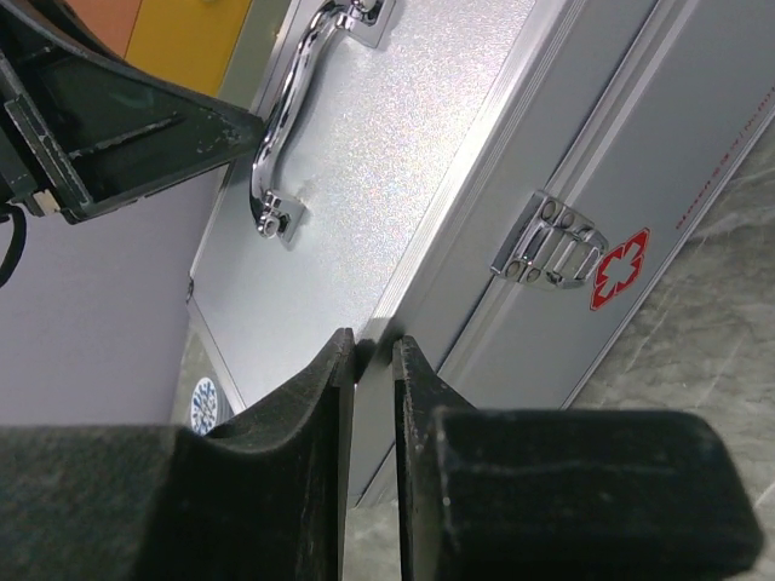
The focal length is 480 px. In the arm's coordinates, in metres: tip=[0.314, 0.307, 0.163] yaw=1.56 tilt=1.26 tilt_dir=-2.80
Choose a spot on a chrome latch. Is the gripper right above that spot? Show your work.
Chrome latch: at (552, 251)
Going straight down, the gripper lands at: (386, 340)
Gap right in the image ≈ 0.041 m
Gap up in the image ≈ 0.026 m
Image right, in the arm's axes = (cos(yaw), sin(yaw)) = (cos(1.56), sin(1.56)) = (0.011, 1.000)
Image up, in the arm's axes = (-sin(yaw), cos(yaw)) = (-1.000, 0.011)
Move = gap right × image right + gap up × image up = 0.041 × (0.011, 1.000) + 0.026 × (-1.000, 0.011) = (-0.026, 0.041) m
Goal = tip + move = (0.314, 0.307) + (-0.026, 0.041) = (0.288, 0.348) m
Distance to move = √((-0.026)² + 0.041²) = 0.049 m
Lined up (within 0.02 m)? 0.049 ≥ 0.02, so no
